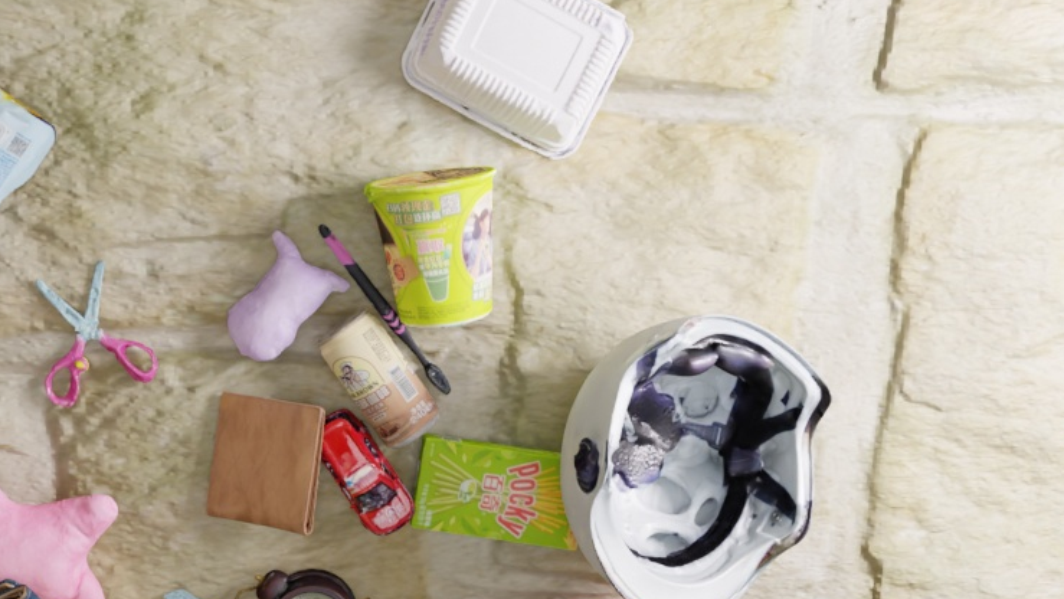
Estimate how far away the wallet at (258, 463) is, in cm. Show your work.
Edges: (274, 398), (257, 524)
Real size parallel to the image plane ≈ 11.3 cm
Size in the image = √((274 − 257)² + (524 − 398)²) = 127 px
Focal length ≈ 1320 px
Distance = focal length × real size ÷ size in the image = 1320 × 11.3 ÷ 127 = 117.4 cm
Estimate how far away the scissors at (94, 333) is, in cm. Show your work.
Edges: (35, 281), (75, 404)
Real size parallel to the image plane ≈ 11.4 cm
Size in the image = √((75 − 35)² + (404 − 281)²) = 129 px
Distance = focal length × real size ÷ size in the image = 1320 × 11.4 ÷ 129 = 116.7 cm
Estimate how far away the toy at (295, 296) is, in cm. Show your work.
Edges: (309, 264), (242, 354)
Real size parallel to the image plane ≈ 9.8 cm
Size in the image = √((309 − 242)² + (354 − 264)²) = 112 px
Distance = focal length × real size ÷ size in the image = 1320 × 9.8 ÷ 112 = 115.5 cm
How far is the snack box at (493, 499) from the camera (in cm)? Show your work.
Edges: (411, 518), (577, 543)
Real size parallel to the image plane ≈ 15.2 cm
Size in the image = √((577 − 411)² + (543 − 518)²) = 168 px
Distance = focal length × real size ÷ size in the image = 1320 × 15.2 ÷ 168 = 119.4 cm
